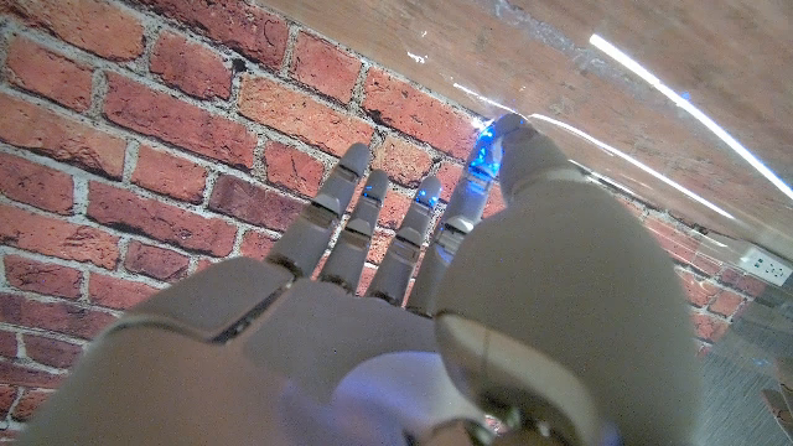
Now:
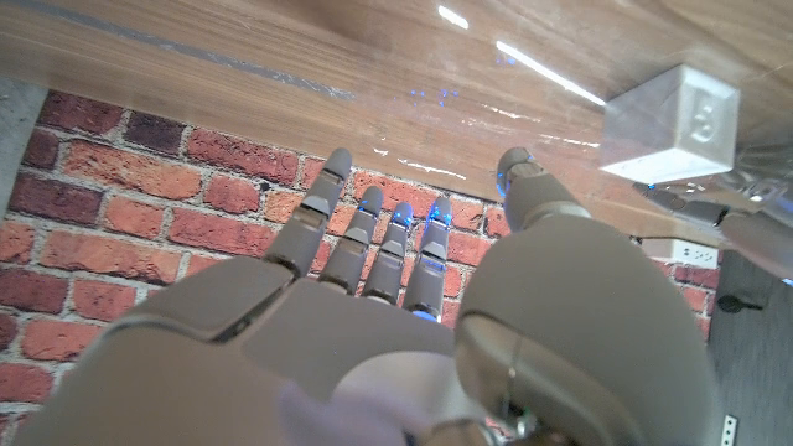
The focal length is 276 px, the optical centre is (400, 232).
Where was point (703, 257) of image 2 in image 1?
[774, 272]
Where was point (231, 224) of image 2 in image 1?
[192, 113]
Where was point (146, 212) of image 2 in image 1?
[68, 70]
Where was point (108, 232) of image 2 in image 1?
[17, 90]
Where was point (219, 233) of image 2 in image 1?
[177, 122]
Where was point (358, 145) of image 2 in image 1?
[381, 33]
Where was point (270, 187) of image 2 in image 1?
[247, 68]
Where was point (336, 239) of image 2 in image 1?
[332, 161]
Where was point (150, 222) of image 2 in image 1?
[75, 87]
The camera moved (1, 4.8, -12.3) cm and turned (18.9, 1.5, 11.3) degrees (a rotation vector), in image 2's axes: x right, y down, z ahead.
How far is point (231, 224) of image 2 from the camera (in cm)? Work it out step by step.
Match in image 1: (192, 113)
Lens distortion: small, but non-square pixels can throw off triangulation
Estimated depth ≈ 50.1 cm
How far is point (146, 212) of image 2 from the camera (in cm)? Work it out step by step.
Match in image 1: (68, 70)
Lens distortion: small, but non-square pixels can throw off triangulation
Estimated depth ≈ 47.1 cm
